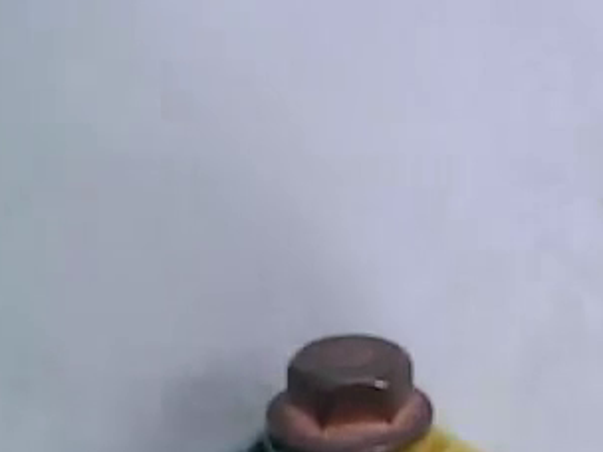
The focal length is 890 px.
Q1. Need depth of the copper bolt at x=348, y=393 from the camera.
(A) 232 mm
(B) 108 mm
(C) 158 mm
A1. B

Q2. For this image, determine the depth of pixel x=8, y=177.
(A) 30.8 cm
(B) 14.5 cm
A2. B

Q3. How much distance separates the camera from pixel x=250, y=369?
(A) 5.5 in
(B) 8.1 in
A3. A

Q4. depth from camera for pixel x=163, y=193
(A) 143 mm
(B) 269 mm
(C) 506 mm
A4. A

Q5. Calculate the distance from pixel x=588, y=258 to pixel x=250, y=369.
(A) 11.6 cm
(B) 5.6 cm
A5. B

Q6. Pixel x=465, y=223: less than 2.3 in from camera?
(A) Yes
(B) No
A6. B

